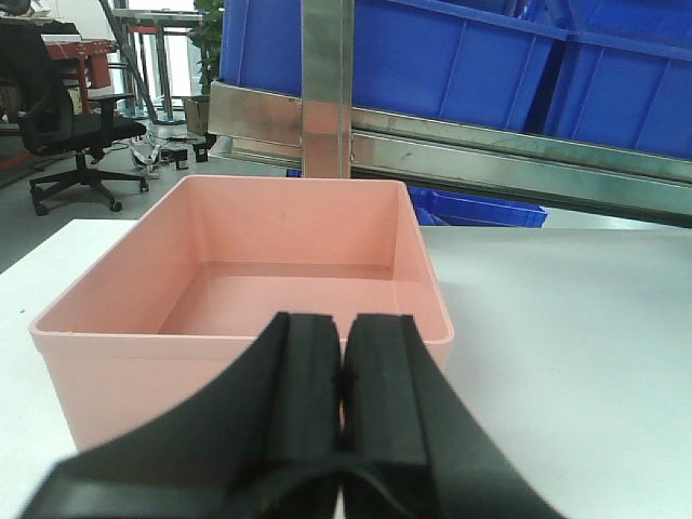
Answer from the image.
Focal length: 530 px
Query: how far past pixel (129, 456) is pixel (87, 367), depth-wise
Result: 8.9 inches
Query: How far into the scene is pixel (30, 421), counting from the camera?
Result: 13.9 inches
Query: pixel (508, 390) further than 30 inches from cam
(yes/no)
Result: no
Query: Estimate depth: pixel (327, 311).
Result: 19.7 inches
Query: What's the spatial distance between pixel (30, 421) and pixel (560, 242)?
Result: 23.3 inches
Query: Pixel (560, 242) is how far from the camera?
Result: 26.6 inches
